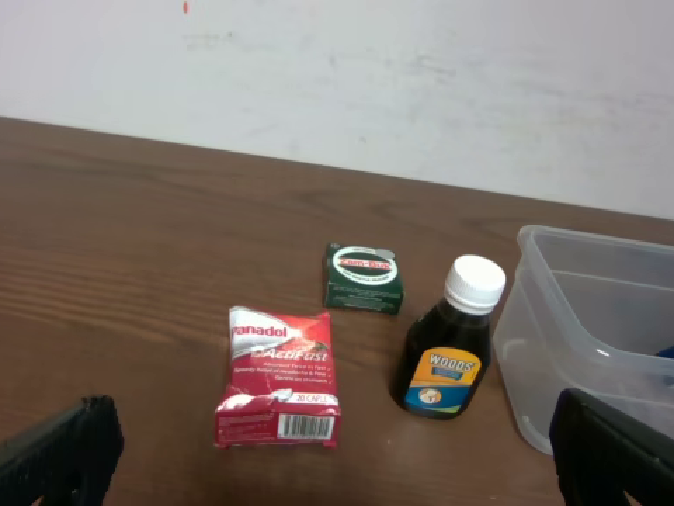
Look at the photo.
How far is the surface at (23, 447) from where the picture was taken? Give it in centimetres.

Its depth is about 6.8 centimetres.

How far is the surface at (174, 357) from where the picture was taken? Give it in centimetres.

Its depth is about 30.7 centimetres.

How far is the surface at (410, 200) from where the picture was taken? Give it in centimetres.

Its depth is about 56.7 centimetres.

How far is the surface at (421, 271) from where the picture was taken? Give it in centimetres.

Its depth is about 43.9 centimetres.

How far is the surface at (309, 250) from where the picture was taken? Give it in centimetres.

Its depth is about 44.1 centimetres.

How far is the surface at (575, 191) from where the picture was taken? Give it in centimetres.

Its depth is about 61.8 centimetres.

